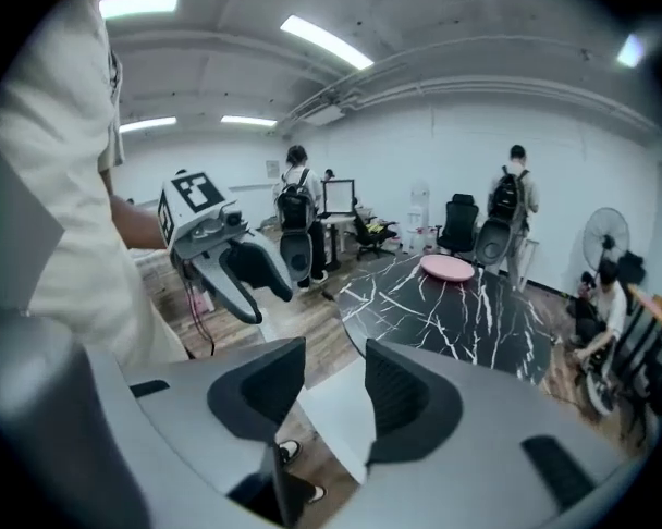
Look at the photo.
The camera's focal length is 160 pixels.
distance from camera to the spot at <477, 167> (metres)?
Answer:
approximately 1.70 m
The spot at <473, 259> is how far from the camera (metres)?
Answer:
approximately 2.05 m
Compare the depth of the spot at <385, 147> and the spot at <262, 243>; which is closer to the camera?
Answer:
the spot at <262, 243>
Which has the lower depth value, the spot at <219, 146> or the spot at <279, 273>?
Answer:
the spot at <279, 273>
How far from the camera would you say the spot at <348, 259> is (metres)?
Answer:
approximately 2.63 m
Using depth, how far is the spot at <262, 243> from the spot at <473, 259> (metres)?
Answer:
approximately 2.92 m
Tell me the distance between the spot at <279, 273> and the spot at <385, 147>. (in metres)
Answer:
approximately 3.45 m
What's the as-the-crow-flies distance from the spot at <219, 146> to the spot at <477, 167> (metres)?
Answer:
approximately 5.82 m
